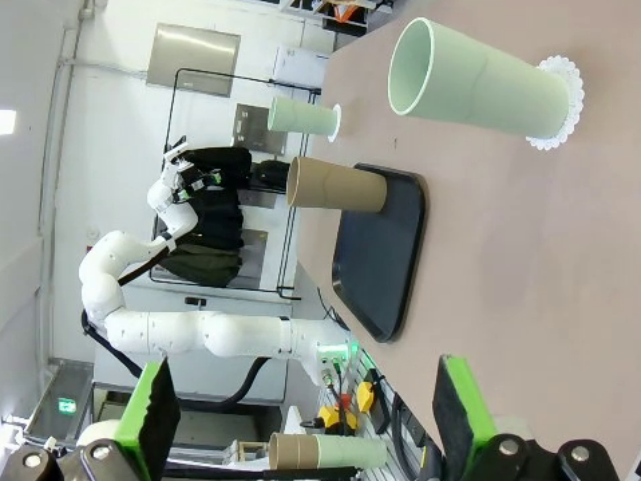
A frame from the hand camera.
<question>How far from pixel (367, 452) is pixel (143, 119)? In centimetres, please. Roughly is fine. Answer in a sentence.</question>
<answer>distance from pixel (143, 119) to pixel (367, 452) is roughly 401 centimetres</answer>
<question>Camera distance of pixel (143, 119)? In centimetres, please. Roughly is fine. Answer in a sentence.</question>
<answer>The range from the camera to pixel (143, 119) is 422 centimetres.</answer>
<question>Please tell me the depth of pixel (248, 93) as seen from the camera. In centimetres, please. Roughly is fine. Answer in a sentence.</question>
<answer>The distance between the lens and pixel (248, 93) is 437 centimetres.</answer>
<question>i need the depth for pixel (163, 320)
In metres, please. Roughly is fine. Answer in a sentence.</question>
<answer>The depth of pixel (163, 320) is 1.17 metres.</answer>
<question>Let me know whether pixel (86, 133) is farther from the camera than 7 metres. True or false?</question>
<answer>False</answer>
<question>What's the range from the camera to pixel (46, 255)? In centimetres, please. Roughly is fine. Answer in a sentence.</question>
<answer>The camera is separated from pixel (46, 255) by 415 centimetres.</answer>
